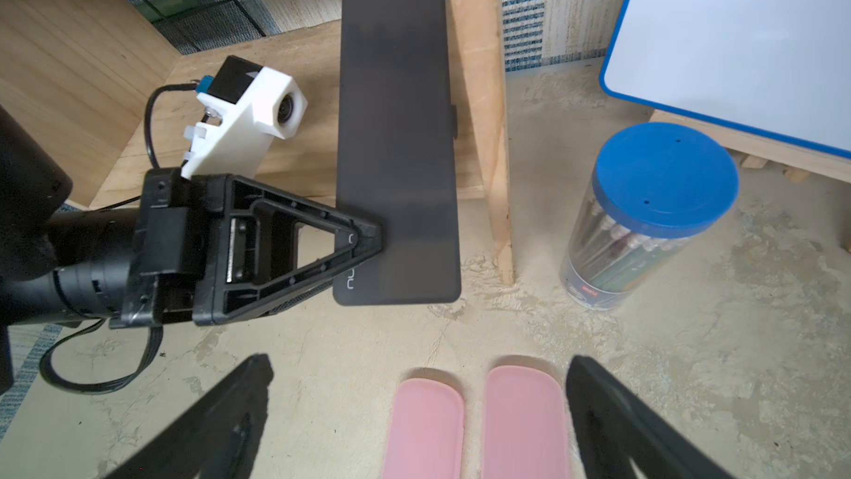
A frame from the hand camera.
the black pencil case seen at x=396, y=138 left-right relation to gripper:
left
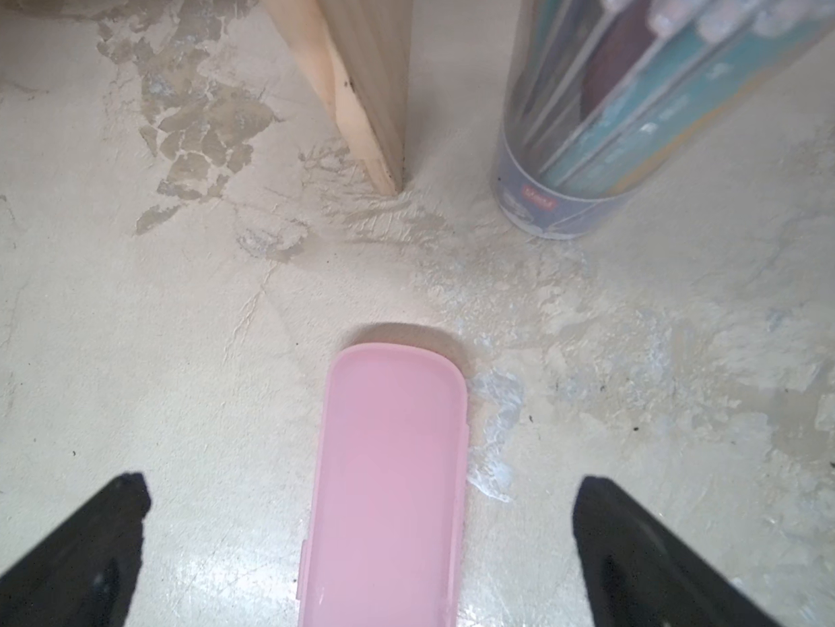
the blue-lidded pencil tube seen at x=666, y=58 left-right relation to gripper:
right
